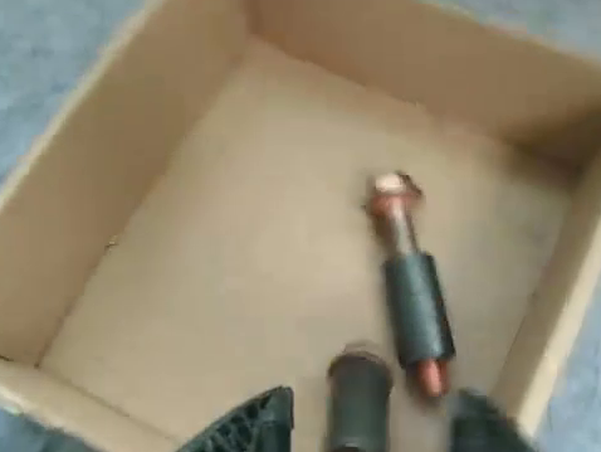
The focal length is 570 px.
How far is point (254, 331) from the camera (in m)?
0.194
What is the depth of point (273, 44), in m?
0.226
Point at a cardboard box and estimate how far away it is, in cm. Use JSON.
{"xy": [172, 261], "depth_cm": 20.3}
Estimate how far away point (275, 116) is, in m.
0.218
